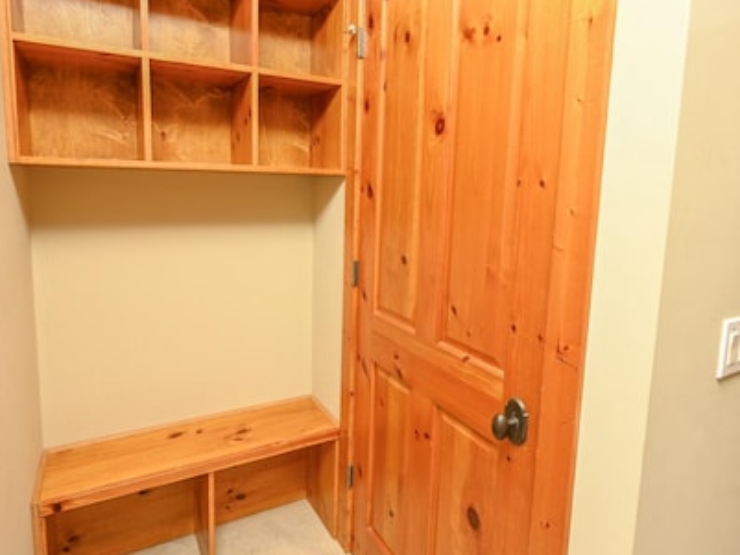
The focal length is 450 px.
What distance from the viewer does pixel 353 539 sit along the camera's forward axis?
1.82 metres

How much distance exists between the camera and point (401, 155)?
136cm

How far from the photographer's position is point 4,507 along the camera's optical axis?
40.8 inches

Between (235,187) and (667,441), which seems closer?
(667,441)

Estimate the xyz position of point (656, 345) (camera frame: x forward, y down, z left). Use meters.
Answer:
(0.79, 0.11, -0.47)

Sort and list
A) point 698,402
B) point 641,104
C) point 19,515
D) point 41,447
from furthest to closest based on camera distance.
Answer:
point 41,447
point 19,515
point 698,402
point 641,104

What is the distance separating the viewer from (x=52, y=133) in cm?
137

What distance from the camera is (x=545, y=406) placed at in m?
0.97

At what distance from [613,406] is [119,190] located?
1.59m

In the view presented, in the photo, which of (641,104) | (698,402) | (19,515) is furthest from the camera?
(19,515)

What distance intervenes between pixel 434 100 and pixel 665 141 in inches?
24.5

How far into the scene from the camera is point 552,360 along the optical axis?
939 mm

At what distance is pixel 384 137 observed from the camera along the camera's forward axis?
1422mm

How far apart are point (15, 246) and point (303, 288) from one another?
1.06m

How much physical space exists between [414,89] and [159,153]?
3.07ft

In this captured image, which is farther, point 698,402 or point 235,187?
point 235,187

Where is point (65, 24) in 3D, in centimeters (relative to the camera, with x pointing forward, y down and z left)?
(132, -82, 98)

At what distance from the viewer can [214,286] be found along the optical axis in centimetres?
179

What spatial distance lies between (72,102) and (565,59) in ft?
4.81

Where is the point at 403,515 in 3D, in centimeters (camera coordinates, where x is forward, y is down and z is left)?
(153, 76, -10)

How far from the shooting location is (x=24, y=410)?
128 centimetres

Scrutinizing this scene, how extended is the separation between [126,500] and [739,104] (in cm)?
217

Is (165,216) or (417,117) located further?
(165,216)
